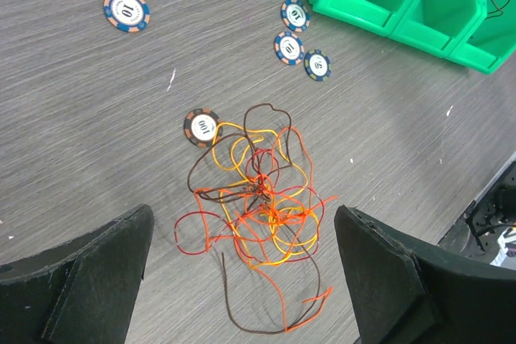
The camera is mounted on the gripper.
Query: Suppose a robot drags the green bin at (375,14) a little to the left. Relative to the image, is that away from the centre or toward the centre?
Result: Toward the centre
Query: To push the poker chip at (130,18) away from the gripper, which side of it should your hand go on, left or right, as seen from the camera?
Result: Right
